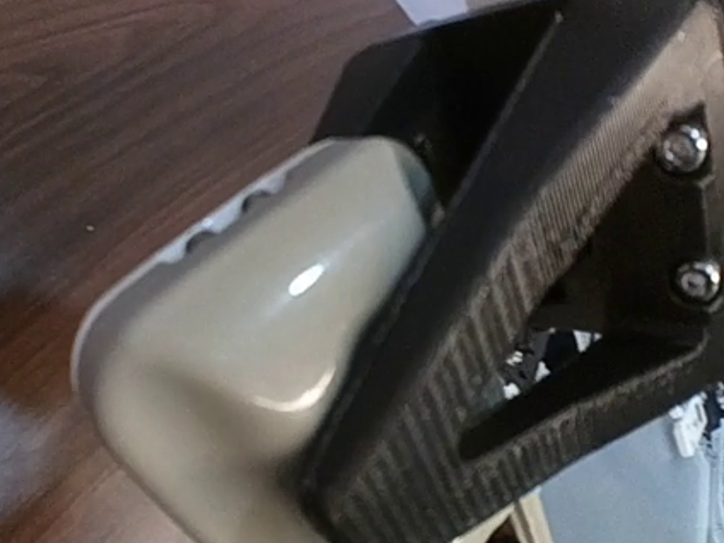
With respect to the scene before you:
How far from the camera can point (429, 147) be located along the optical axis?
88 mm

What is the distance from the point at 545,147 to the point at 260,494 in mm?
45

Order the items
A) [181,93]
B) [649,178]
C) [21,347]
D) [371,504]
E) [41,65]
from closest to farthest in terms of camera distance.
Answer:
[371,504]
[649,178]
[21,347]
[41,65]
[181,93]

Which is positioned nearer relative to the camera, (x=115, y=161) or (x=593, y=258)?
(x=593, y=258)

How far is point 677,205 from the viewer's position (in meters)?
0.070

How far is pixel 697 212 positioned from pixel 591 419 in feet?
0.104

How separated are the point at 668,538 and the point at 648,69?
653mm

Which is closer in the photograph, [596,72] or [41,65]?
[596,72]

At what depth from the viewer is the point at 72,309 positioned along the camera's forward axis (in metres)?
0.215

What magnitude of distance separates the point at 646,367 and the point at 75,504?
201mm

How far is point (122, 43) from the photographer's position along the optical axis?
279mm

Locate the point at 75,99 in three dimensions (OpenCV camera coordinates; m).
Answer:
(-0.140, -0.083, 0.248)

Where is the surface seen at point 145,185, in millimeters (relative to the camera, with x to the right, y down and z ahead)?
(-104, -41, 262)

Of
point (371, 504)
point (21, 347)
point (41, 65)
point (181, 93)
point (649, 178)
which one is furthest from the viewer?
point (181, 93)

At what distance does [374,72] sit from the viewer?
0.097 meters

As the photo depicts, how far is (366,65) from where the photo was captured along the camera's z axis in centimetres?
10.2

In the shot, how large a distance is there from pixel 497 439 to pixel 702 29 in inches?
2.28

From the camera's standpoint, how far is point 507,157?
6.0 cm

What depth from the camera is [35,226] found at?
21.5 centimetres

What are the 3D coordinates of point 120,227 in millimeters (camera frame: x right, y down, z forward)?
(-109, -19, 244)

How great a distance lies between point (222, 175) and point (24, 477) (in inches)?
7.19

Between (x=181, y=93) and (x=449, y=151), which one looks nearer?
(x=449, y=151)

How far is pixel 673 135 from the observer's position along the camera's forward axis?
6.6 cm
